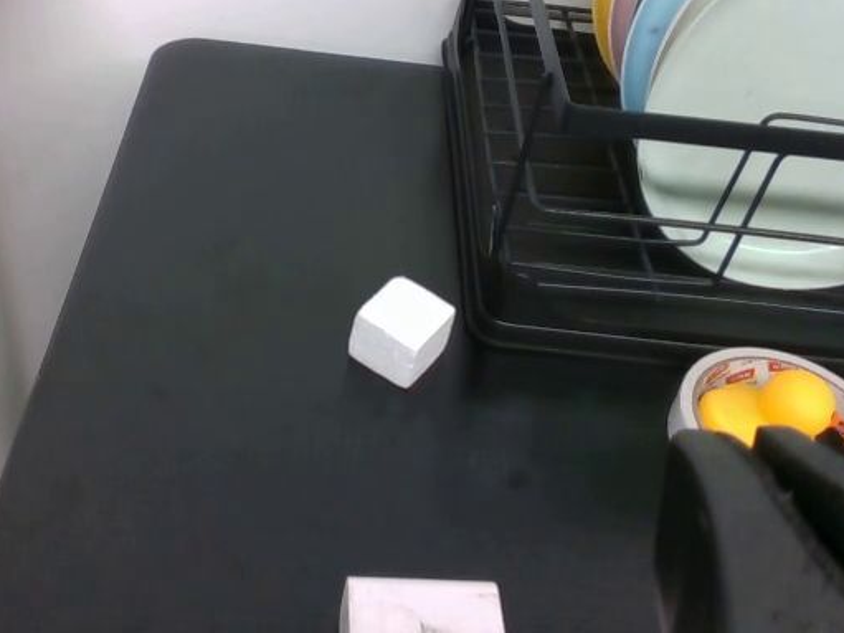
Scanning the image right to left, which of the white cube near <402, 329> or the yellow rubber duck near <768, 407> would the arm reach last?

the white cube

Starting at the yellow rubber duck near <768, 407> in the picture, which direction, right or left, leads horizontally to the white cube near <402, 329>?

left

